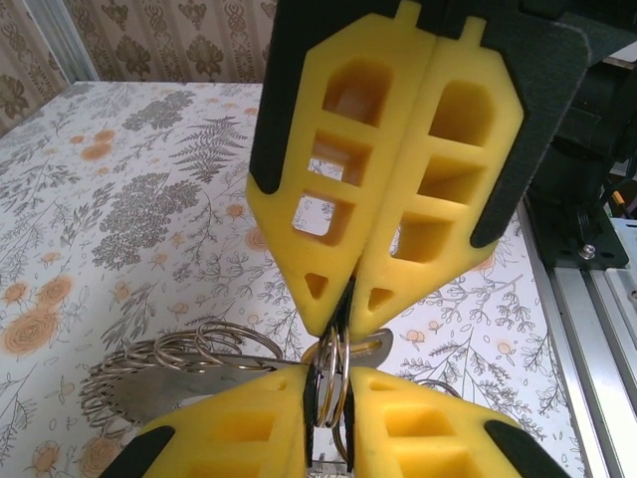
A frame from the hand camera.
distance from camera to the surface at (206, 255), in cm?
38 centimetres.
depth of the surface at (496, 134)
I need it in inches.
3 inches.
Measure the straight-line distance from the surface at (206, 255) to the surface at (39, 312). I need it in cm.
15 centimetres.
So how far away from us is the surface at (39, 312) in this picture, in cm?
35 centimetres.
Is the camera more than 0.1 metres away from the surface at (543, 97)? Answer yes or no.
No.
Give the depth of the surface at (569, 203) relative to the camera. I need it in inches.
15 inches.
